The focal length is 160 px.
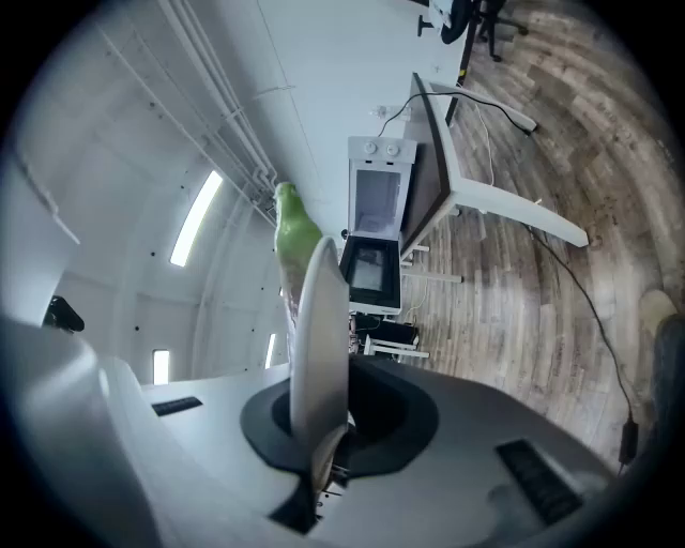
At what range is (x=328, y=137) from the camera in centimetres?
209.9

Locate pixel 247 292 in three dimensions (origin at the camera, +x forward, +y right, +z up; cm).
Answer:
(333.7, -215.0, -49.5)

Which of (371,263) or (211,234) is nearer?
(371,263)

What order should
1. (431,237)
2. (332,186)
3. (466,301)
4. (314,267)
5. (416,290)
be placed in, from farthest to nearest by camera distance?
(332,186)
(416,290)
(431,237)
(466,301)
(314,267)

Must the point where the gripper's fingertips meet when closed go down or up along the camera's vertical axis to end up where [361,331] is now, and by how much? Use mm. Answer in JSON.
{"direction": "down", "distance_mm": 867}

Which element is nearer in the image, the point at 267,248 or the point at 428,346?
the point at 428,346

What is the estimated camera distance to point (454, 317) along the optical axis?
1.337 m

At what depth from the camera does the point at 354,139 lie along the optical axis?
18.19 inches

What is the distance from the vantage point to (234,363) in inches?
116.31

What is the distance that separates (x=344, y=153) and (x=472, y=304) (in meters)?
2.777

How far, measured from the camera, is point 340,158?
2.482m

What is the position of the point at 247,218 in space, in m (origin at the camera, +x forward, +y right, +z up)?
(2.860, -1.884, 1.032)

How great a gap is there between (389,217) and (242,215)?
3.198m

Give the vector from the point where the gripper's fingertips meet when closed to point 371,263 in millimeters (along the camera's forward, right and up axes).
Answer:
(534, 124, 81)

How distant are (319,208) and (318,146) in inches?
71.22

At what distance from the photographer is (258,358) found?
374.2 cm

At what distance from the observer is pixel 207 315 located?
233.6 centimetres

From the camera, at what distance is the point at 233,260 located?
2842mm

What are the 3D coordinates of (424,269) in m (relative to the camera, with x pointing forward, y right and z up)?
(2.254, 1.212, 0.025)

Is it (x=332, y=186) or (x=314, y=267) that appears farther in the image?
(x=332, y=186)

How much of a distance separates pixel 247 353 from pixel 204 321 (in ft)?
5.158

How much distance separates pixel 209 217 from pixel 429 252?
349.3 cm

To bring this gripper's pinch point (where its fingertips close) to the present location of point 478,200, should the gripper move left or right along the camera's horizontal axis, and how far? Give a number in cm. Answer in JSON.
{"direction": "right", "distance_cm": 32.6}

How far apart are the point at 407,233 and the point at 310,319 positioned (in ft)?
2.072

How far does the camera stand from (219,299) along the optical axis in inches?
101.08

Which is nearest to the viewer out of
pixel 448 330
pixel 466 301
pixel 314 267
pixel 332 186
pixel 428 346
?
pixel 314 267

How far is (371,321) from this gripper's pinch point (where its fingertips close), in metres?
2.405
